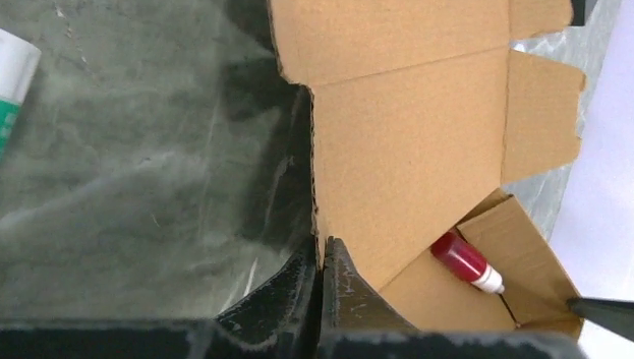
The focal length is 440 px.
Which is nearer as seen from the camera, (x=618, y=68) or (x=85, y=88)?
(x=85, y=88)

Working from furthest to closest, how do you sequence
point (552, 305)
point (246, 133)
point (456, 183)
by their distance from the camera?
point (552, 305) > point (456, 183) > point (246, 133)

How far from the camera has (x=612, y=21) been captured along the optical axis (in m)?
0.611

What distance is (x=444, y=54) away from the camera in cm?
21.3

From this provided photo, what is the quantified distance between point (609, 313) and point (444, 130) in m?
0.166

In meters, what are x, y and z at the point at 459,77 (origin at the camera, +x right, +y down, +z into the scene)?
(0.074, -0.053, 0.226)

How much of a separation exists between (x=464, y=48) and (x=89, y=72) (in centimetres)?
18.0

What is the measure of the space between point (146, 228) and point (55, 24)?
2.36 inches

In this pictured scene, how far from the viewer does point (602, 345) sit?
0.621 meters

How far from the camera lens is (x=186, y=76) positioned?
13.6cm

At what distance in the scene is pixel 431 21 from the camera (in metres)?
0.201

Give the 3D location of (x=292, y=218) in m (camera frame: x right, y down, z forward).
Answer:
(-0.010, 0.016, 0.186)

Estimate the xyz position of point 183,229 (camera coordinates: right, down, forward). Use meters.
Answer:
(-0.044, 0.017, 0.147)

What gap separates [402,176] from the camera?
0.195 metres

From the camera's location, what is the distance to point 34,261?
116mm

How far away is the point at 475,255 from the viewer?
0.273m

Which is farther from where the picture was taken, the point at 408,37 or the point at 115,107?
the point at 408,37

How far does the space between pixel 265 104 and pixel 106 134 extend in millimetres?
57

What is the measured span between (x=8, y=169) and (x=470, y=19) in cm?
21.2

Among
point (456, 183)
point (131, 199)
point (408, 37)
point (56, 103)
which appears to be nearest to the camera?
point (56, 103)

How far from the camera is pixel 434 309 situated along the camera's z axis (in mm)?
254
